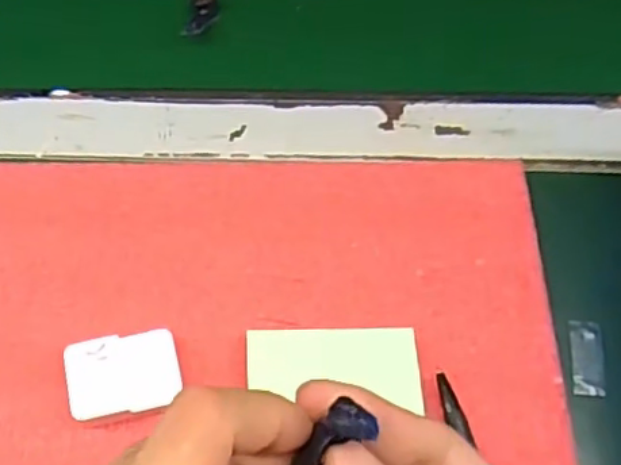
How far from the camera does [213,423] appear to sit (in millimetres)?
196

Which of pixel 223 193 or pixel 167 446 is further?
pixel 223 193

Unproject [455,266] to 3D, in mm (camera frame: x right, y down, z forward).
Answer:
(69, 16, 392)

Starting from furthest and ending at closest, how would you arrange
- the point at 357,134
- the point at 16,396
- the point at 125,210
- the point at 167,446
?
the point at 357,134 > the point at 125,210 > the point at 16,396 > the point at 167,446

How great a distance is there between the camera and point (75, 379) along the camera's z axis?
34.1 cm

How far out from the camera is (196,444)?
0.192 meters

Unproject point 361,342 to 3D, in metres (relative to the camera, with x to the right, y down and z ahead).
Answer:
(0.023, 0.051, 0.367)

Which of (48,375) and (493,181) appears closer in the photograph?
(48,375)

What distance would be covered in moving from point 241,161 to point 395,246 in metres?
0.094

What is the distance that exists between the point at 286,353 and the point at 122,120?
16.7cm

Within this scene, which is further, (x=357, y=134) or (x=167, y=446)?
(x=357, y=134)

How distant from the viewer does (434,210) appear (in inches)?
15.97

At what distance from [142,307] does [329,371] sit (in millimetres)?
95

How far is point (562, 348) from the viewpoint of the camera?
0.387m

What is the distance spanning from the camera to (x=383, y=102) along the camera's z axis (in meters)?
0.441

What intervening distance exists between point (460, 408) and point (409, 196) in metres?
0.108

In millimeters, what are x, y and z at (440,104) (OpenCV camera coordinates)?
(71, -71, 439)

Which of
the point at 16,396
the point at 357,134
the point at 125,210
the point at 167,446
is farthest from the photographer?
the point at 357,134

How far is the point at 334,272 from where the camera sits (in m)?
0.391

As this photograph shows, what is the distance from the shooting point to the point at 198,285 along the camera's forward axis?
1.254 feet

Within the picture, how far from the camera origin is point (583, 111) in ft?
1.452

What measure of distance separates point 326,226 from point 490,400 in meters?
0.111

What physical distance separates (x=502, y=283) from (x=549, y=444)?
0.245 ft
